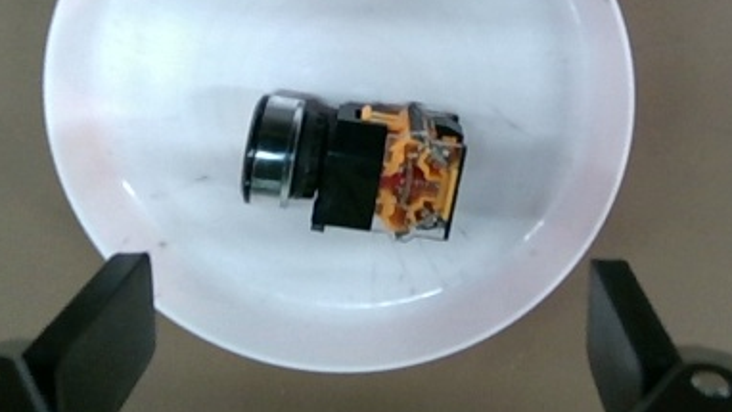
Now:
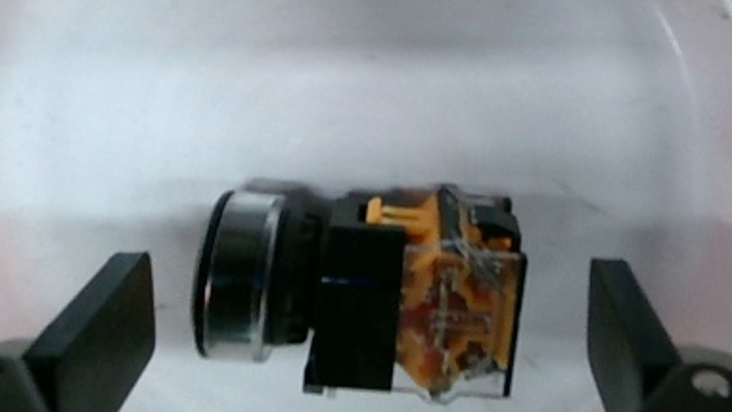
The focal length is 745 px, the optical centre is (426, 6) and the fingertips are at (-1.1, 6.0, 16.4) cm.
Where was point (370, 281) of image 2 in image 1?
[361, 157]
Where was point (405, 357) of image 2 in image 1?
[381, 208]
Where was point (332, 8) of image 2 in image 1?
out of view
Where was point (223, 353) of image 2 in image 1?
[260, 201]
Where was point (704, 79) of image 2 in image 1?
[593, 42]
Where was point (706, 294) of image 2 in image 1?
[581, 192]
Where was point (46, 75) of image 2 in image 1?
[140, 7]
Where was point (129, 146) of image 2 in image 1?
[194, 61]
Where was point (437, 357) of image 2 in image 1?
[402, 211]
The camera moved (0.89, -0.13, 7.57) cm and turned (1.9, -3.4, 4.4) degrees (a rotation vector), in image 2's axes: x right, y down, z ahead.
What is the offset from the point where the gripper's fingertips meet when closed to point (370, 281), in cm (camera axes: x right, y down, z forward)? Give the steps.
In image 1: (361, 157)
Lens distortion: small
Without the rotation = (361, 157) rotated by (-1.9, 3.4, -4.4) degrees = (418, 185)
Disparity in y = 185 - 281 = -96 px
Pixels from centre = 185 - 6 = 179 px
Depth = (focal length × move down - pixels from centre × move ahead) / disparity = (745 × (-0.13) - 179 × 7.57) / (-96) = (-96.85 - 1355.03) / (-96) = -1451.88 / (-96) = 15.1 cm
Right of the camera = (x - centre x) × depth / focal length = (370 - 426) × 15.1 / 745 = -1.1 cm
Down from the camera = (y - centre y) × depth / focal length = (281 - 6) × 15.1 / 745 = 5.6 cm
Offset = (right, down, depth) - fingertips = (-1.1, 5.6, 15.1) - (-1.1, 6.0, 16.4) = (0.0, -0.4, -1.3) cm
Would the fingertips close on that exact spot? yes
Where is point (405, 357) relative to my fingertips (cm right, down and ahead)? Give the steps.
In image 1: (381, 208)
Lens distortion: small
Without the rotation = (381, 208) rotated by (-1.9, 3.4, -4.4) degrees = (442, 236)
Disparity in y = 236 - 357 = -121 px
Pixels from centre = 236 - 6 = 230 px
Depth = (focal length × move down - pixels from centre × move ahead) / disparity = (745 × (-0.13) - 230 × 7.57) / (-121) = (-96.85 - 1741.1) / (-121) = -1837.95 / (-121) = 15.2 cm
Right of the camera = (x - centre x) × depth / focal length = (405 - 426) × 15.2 / 745 = -0.4 cm
Down from the camera = (y - centre y) × depth / focal length = (357 - 6) × 15.2 / 745 = 7.2 cm
Offset = (right, down, depth) - fingertips = (-0.4, 7.2, 15.2) - (-1.1, 6.0, 16.4) = (0.7, 1.2, -1.2) cm
Would the fingertips close on that exact spot? maybe
